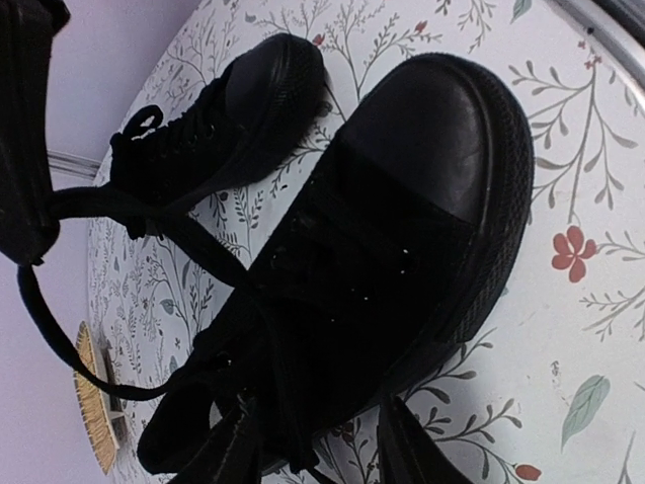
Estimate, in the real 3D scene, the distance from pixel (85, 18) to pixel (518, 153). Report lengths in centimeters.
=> 59.1cm
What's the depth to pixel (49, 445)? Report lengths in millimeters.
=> 361mm
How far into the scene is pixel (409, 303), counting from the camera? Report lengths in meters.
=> 0.107m
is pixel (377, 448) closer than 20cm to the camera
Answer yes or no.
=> yes
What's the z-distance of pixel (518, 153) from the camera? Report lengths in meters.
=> 0.091m
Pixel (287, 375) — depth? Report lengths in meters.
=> 0.117m
